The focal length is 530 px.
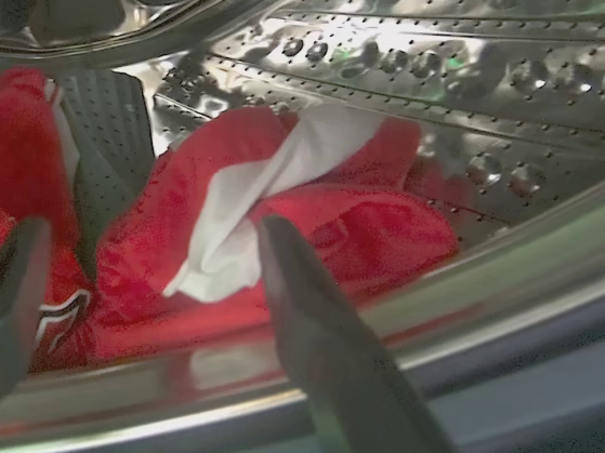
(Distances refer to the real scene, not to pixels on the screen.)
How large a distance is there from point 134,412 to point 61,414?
0.86 inches

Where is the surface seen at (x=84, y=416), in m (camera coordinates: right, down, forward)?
(-0.063, 0.057, 0.149)

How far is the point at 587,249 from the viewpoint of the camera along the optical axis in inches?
6.01

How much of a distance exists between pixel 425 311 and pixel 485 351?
0.74 inches

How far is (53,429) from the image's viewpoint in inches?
5.63

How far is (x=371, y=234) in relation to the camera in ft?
0.61

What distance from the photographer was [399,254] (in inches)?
7.29

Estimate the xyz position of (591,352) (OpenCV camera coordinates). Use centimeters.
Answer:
(6.3, 2.8, 14.0)

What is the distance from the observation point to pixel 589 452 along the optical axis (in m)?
0.13

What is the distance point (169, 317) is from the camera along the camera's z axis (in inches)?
7.20

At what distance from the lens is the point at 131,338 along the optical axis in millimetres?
178

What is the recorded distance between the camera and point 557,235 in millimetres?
160

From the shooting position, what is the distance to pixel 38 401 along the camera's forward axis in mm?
149

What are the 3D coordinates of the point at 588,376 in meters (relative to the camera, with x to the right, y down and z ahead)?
(0.062, 0.033, 0.138)
